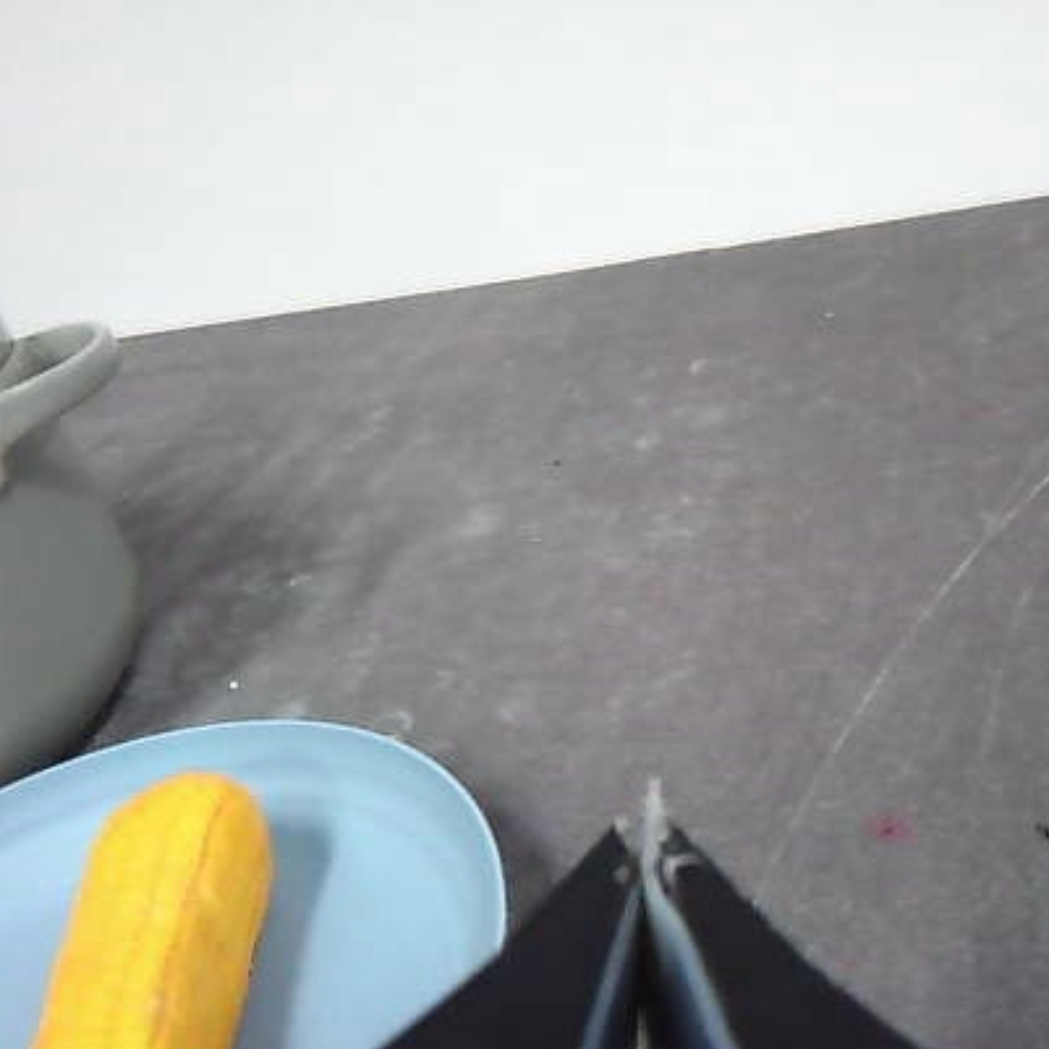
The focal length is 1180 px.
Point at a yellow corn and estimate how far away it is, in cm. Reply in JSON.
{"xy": [145, 995], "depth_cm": 24.4}
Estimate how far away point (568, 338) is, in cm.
66.1
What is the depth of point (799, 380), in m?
0.550
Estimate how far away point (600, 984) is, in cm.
9.3
